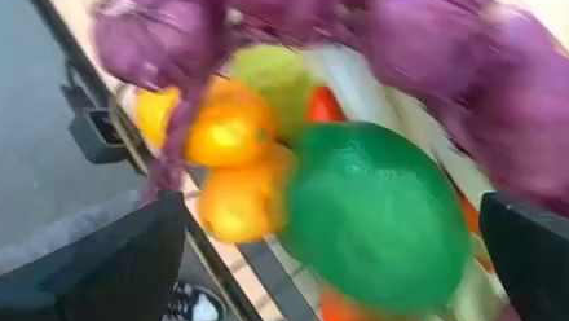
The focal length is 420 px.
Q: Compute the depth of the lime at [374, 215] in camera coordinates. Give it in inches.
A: 6.3
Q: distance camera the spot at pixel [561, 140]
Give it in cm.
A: 12.6
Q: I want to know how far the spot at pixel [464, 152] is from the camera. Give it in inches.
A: 6.9
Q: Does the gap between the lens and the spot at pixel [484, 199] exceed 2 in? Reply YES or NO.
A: YES
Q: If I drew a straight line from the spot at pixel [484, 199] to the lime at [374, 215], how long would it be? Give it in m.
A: 0.058
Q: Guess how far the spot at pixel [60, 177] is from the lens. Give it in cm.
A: 148.5
